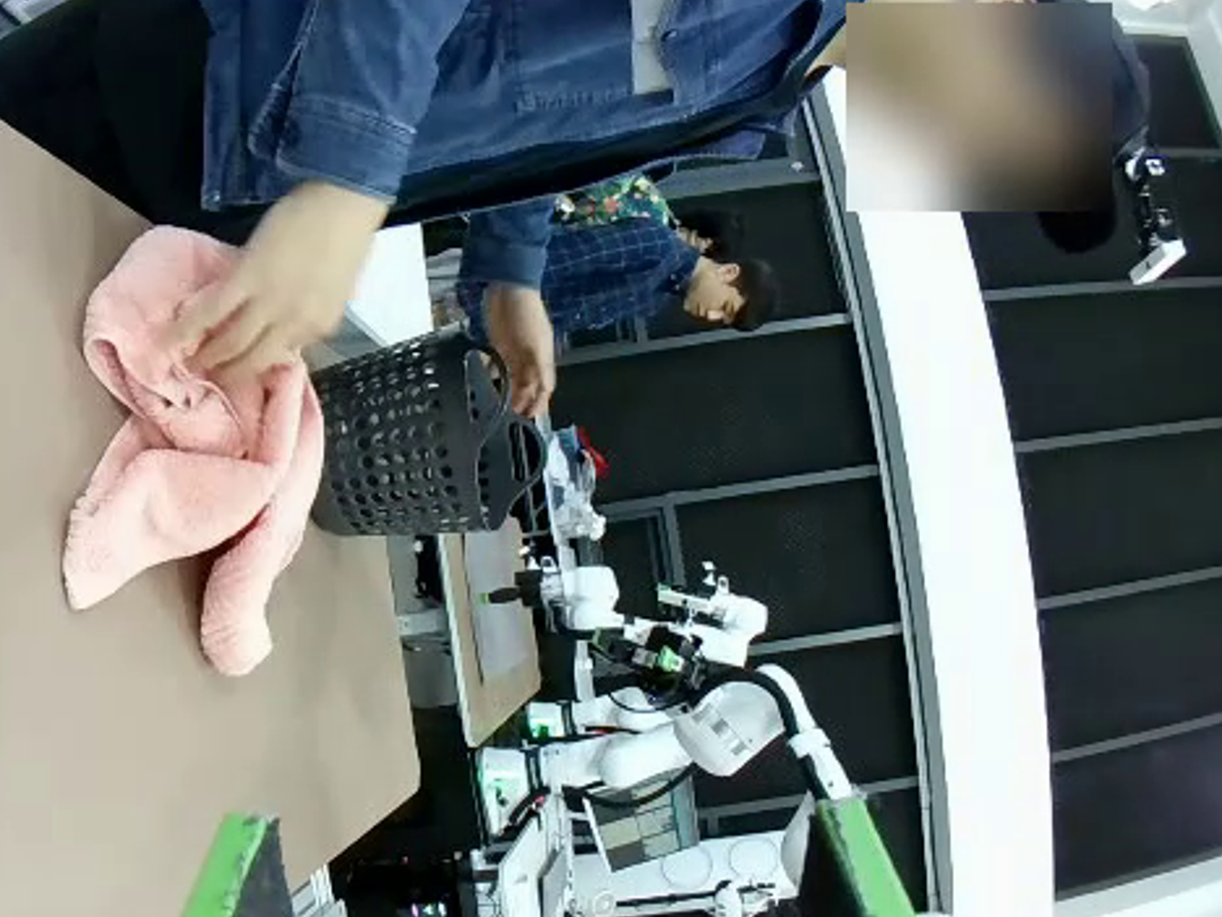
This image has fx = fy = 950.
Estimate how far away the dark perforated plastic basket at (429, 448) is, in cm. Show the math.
Actual span ≈ 21.1 cm
Edges: (429, 335), (429, 531)
Apparent span = 531 - 335 = 196 px
Depth = focal length × actual span / apparent span = 950 × 21.1 / 196 = 102.3 cm
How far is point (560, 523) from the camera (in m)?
4.453
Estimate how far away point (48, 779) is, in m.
0.503
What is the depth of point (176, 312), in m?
0.650
